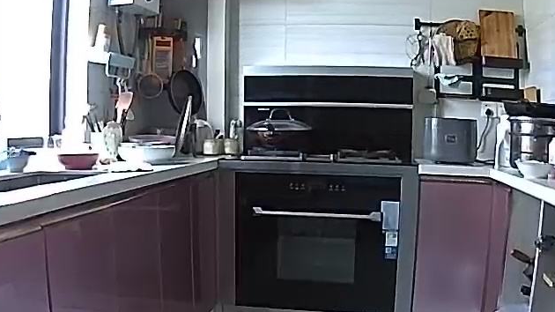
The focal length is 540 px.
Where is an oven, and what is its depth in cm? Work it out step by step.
Location: (325, 238)
Opposite edges: (235, 243), (413, 249)
Apparent size = √((413 - 235)² + (249 - 243)²) = 178 px
Real size ≈ 82.7 cm
Depth = focal length · real size / apparent size = 540 · 82.7 / 178 = 250.9 cm
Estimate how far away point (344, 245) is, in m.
2.462
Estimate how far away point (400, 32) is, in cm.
275.9
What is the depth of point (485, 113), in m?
2.702
